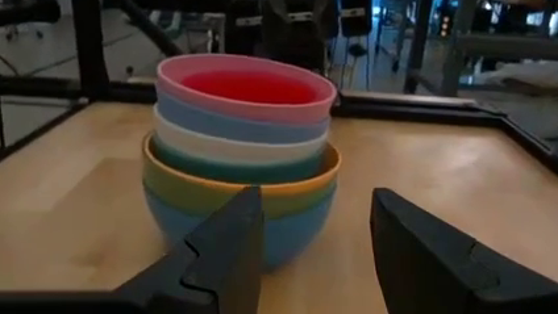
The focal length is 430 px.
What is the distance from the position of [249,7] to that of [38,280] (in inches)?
16.18

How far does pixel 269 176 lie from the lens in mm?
314

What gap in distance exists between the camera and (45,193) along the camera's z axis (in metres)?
0.466

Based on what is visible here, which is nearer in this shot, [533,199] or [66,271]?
[66,271]

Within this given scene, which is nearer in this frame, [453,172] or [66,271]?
[66,271]

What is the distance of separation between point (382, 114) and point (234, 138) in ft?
1.688

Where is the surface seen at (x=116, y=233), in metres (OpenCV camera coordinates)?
(-0.154, 0.072, 0.407)

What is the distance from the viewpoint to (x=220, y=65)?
1.353ft

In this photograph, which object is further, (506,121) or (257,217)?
(506,121)

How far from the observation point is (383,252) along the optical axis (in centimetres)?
9.5

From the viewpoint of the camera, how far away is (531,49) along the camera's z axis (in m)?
2.232

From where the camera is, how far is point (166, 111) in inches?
12.28

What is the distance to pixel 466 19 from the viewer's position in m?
2.246

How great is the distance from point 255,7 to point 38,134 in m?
0.362

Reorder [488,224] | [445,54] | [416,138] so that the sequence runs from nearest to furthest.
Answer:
[488,224]
[416,138]
[445,54]

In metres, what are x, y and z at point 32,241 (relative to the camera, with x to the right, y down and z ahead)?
(-0.225, 0.077, 0.389)

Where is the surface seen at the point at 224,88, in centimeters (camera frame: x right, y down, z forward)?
(-5.3, -6.7, 41.5)

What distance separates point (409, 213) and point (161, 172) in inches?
9.87

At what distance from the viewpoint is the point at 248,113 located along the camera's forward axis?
0.954 ft

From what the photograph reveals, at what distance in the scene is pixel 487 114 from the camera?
765 mm

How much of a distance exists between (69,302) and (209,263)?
0.105 feet

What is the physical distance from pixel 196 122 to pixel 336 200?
23.7 cm

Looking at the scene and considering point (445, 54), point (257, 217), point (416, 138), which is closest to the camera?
point (257, 217)
